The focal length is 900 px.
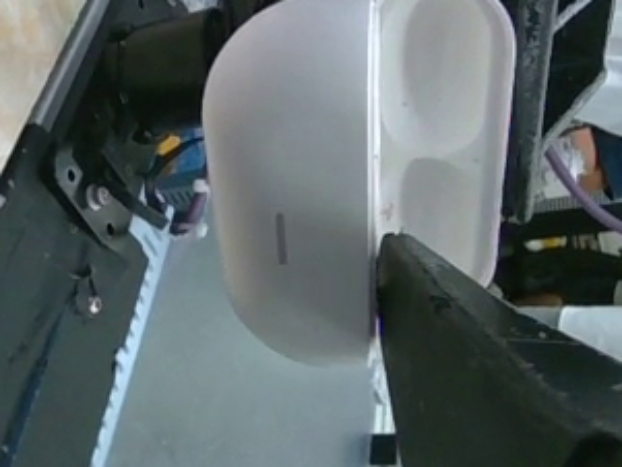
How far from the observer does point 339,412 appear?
787 millimetres

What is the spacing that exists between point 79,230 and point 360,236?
0.33m

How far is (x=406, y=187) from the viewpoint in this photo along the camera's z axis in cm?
14.7

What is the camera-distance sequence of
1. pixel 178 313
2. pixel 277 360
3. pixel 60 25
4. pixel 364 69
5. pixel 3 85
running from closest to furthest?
pixel 364 69 < pixel 3 85 < pixel 60 25 < pixel 178 313 < pixel 277 360

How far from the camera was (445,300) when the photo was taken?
118mm

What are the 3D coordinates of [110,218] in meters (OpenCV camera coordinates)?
(-0.105, -0.008, 0.456)

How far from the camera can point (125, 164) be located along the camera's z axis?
46.1 centimetres

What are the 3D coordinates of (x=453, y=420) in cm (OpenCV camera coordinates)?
(1.6, 2.2, 11.3)

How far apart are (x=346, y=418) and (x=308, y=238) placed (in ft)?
2.25

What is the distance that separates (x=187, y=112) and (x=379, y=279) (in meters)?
0.33

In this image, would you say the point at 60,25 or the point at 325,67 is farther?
the point at 60,25

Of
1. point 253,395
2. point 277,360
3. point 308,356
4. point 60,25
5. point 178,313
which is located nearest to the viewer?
point 308,356

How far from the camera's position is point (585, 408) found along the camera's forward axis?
0.280 feet

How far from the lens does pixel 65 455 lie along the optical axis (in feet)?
1.32

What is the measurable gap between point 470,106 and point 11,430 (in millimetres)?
297

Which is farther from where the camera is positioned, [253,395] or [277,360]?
[277,360]

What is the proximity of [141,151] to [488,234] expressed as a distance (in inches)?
14.11

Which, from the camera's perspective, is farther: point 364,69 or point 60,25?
point 60,25

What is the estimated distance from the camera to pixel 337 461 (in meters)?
0.76

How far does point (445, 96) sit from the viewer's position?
13.9 centimetres

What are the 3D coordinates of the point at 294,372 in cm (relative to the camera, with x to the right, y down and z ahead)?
(-1.6, 10.5, 69.8)

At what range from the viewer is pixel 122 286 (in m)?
0.47

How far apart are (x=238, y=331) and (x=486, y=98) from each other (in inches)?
18.93
